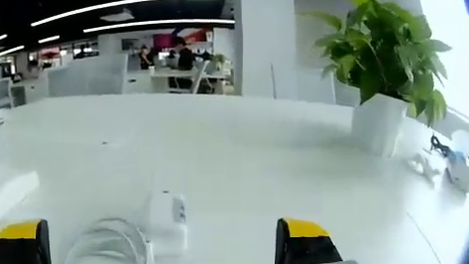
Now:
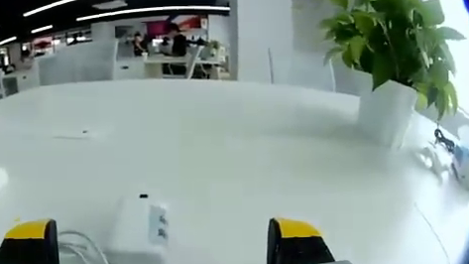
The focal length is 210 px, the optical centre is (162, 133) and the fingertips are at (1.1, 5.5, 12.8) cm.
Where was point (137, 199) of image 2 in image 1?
[161, 194]
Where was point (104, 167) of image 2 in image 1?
[126, 171]
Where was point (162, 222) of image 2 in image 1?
[182, 209]
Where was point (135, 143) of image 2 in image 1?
[152, 151]
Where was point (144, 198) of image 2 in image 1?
[166, 193]
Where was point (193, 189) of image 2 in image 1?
[204, 189]
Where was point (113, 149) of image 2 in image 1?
[133, 156]
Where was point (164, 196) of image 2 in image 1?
[182, 192]
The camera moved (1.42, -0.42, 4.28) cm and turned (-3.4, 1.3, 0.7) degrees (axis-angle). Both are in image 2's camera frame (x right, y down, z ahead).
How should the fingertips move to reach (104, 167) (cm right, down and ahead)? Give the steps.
In image 1: (126, 171)
Lens distortion: too large to triangulate
Depth ≈ 24.1 cm
Right of the camera ≈ -6.8 cm
Down from the camera ≈ 4.0 cm
From the fingertips = (right, down, depth) − fingertips = (-6.8, 4.0, 24.1) − (1.1, 5.5, 12.8) = (-7.9, -1.5, 11.3) cm
Would the fingertips close on that exact spot? no
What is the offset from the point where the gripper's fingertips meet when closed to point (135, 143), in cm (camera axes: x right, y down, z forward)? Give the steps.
In image 1: (152, 151)
Lens distortion: too large to triangulate
Depth ≈ 30.0 cm
Right of the camera = (x − centre x) × depth / focal length = (135 − 162) × 30.0 / 210 = -3.9 cm
Down from the camera = (y − centre y) × depth / focal length = (143 − 133) × 30.0 / 210 = 1.4 cm
From the fingertips = (right, down, depth) − fingertips = (-3.9, 1.4, 30.0) − (1.1, 5.5, 12.8) = (-5.0, -4.1, 17.2) cm
Would the fingertips close on that exact spot? no
